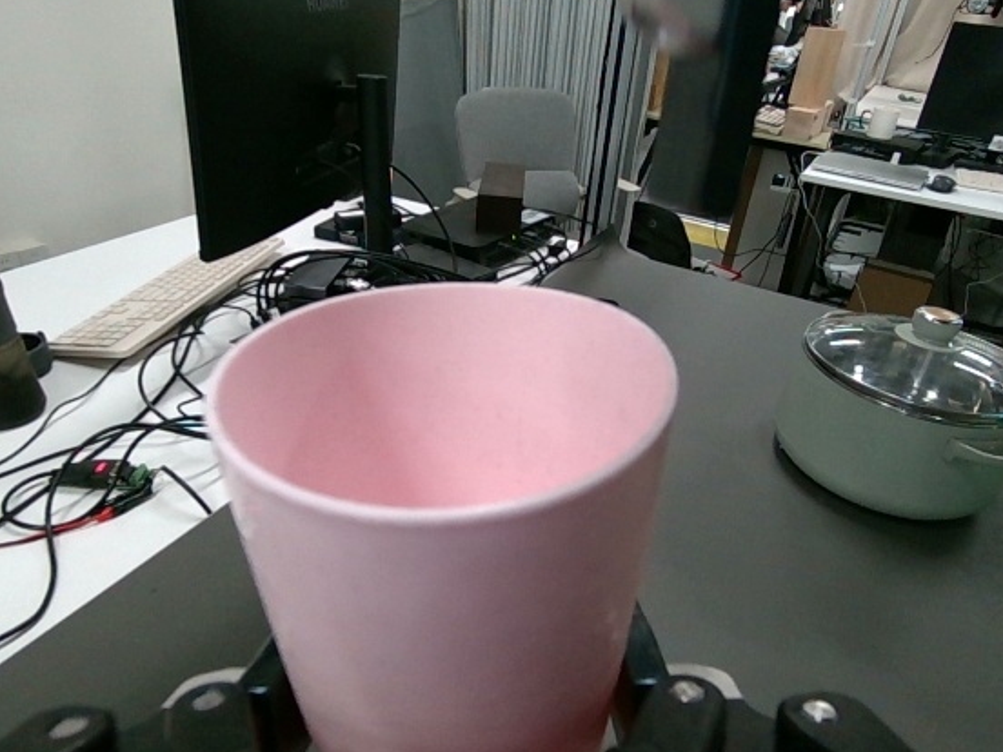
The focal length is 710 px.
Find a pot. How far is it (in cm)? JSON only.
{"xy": [905, 415], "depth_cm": 65.8}
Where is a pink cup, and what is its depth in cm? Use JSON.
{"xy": [442, 451], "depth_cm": 14.9}
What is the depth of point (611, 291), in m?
1.174
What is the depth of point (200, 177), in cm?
76.7
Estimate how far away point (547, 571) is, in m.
0.085
